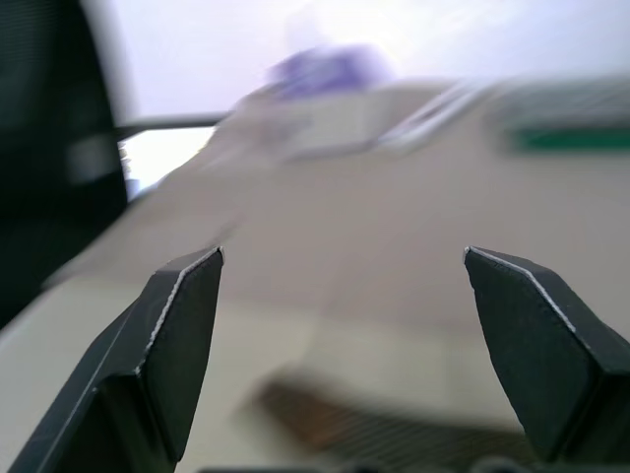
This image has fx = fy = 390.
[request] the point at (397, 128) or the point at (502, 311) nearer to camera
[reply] Should be the point at (502, 311).
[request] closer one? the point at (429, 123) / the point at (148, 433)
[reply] It looks like the point at (148, 433) is nearer.
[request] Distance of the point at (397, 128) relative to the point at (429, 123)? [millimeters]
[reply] 30 millimeters
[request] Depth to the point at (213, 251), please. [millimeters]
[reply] Looks like 93 millimeters.
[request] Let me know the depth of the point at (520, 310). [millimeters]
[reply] Roughly 77 millimeters.
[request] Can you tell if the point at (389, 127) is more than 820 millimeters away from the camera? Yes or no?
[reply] No.
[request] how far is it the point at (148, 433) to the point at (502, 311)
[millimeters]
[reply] roughly 74 millimeters
